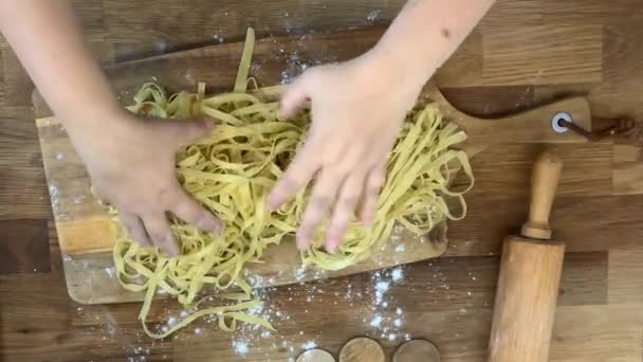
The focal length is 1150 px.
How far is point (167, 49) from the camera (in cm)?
107.3
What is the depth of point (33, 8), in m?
0.862
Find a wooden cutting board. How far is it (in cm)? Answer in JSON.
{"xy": [220, 76], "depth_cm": 106.1}
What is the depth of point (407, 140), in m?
1.037
